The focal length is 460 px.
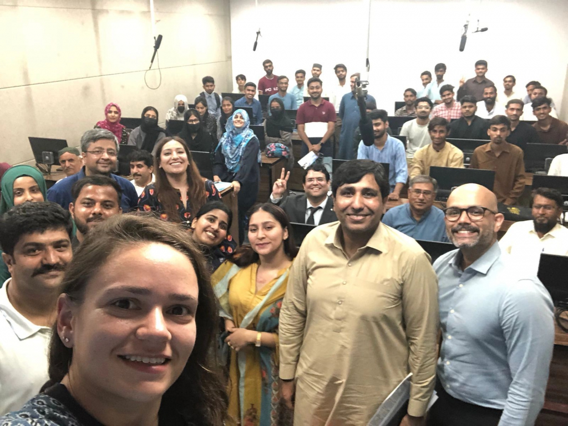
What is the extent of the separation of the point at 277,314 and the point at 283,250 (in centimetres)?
35

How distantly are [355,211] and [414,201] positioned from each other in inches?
63.4

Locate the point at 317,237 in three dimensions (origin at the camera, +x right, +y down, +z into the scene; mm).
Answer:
(144, 105, 1983)

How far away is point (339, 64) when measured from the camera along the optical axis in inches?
354

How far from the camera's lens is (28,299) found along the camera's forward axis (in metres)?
1.47

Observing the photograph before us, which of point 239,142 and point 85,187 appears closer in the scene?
point 85,187

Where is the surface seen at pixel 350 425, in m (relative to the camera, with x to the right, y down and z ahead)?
(0.27, 0.87, 1.89)

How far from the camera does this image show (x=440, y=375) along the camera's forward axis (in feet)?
6.28

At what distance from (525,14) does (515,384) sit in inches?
387

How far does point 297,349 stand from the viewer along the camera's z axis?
204cm

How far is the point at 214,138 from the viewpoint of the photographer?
6.32 m

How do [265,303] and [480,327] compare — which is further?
[265,303]

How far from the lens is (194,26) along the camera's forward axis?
987 centimetres

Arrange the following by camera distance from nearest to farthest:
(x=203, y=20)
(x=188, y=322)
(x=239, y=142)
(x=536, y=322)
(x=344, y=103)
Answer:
(x=188, y=322), (x=536, y=322), (x=239, y=142), (x=344, y=103), (x=203, y=20)

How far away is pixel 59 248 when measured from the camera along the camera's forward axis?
1.62 meters

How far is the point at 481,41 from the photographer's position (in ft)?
31.6

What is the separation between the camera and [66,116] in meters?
6.61

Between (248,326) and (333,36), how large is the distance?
9559 mm

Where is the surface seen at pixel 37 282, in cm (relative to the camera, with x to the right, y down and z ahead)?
(-79, 22, 148)

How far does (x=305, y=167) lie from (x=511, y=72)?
23.3 ft

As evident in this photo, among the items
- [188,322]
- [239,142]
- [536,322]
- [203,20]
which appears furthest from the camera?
[203,20]

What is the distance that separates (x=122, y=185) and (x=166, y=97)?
6.46 meters

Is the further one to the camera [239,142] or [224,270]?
[239,142]
